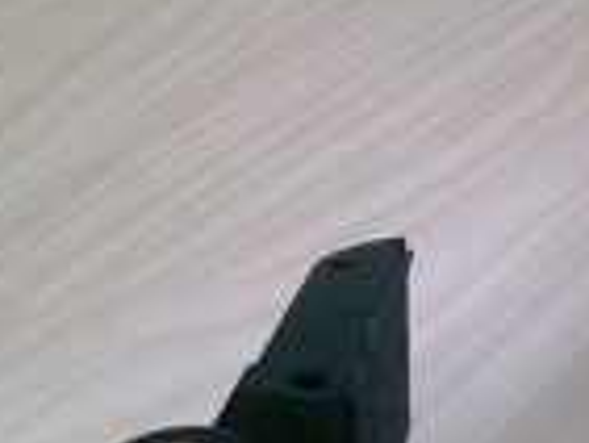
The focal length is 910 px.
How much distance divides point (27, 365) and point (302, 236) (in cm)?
7.3

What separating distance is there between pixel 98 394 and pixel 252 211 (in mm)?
62

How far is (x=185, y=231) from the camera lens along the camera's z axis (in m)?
0.253

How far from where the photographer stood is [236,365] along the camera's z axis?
0.226 m

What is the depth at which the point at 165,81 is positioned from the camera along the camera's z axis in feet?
0.946

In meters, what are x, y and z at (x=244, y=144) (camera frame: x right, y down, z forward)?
(-0.012, -0.021, 0.270)

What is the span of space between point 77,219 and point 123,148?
0.026m

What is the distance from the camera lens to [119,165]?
27.0 cm

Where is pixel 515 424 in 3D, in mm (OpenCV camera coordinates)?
(51, 47, 205)

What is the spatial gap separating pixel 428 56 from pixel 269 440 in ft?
0.715

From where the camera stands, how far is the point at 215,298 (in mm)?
239

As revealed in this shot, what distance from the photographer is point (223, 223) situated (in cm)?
25.3

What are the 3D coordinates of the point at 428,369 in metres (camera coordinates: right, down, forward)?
(0.032, 0.036, 0.218)

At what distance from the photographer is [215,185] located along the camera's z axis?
10.30 inches

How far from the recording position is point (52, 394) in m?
0.228

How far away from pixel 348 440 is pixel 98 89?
0.730ft

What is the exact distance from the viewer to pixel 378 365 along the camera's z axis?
9.5 cm
